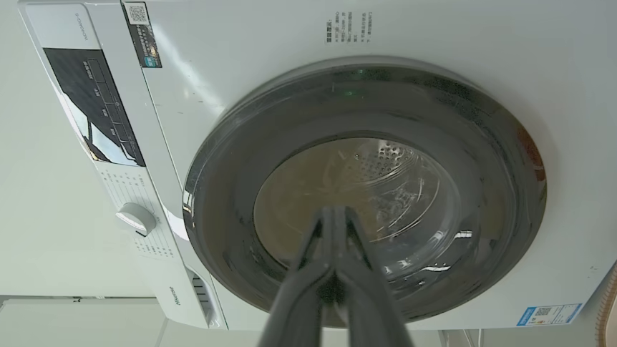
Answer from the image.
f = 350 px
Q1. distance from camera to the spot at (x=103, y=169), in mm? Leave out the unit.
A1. 497

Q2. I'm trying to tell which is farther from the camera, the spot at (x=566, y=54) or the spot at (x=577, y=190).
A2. spot at (x=577, y=190)

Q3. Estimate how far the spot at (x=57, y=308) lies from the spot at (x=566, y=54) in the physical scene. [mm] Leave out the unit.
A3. 2042

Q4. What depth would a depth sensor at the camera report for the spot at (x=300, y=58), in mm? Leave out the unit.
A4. 389

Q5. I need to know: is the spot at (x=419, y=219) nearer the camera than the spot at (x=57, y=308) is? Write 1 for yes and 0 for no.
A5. 1

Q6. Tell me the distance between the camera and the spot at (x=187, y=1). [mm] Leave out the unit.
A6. 363

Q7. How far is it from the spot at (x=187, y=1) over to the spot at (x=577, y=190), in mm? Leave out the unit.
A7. 549

